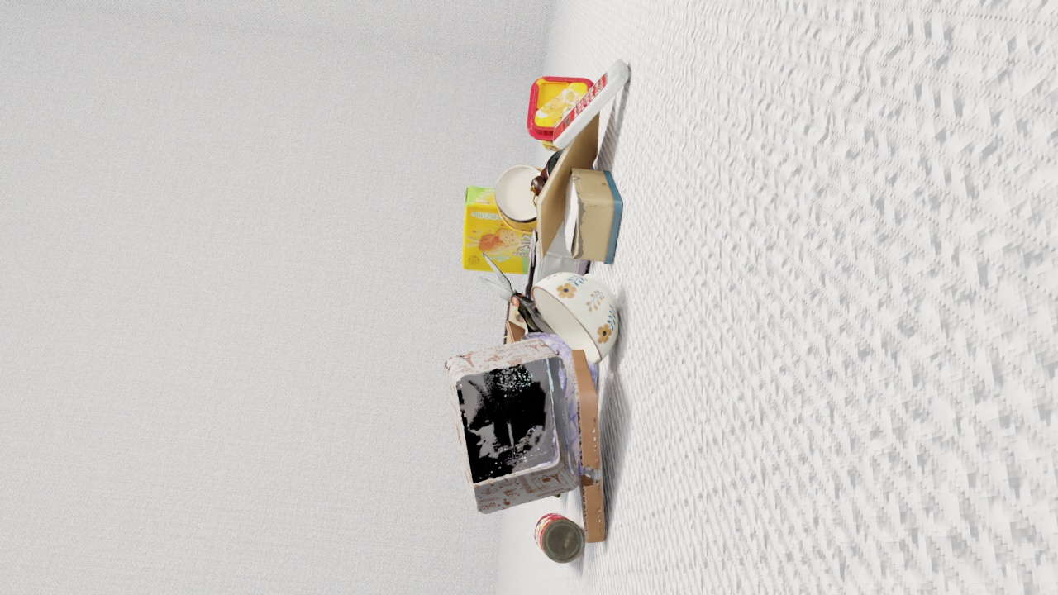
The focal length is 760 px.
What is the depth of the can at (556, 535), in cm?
98.8
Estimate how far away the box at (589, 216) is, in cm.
99.1
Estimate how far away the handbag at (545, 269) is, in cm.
125.2
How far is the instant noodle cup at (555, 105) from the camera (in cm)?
133.1
